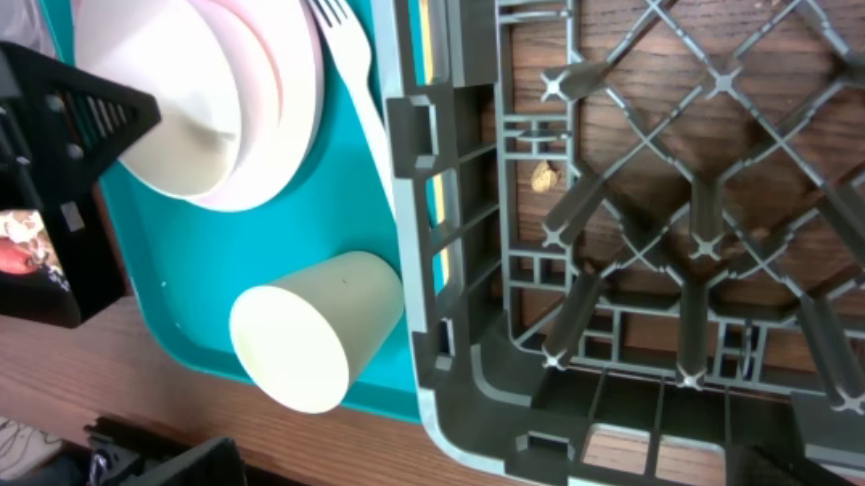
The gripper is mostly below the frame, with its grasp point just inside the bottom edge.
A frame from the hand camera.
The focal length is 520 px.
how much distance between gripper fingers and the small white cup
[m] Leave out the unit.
0.191

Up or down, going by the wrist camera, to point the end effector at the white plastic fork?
up

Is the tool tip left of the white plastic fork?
no

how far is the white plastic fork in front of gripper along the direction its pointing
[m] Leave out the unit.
0.238

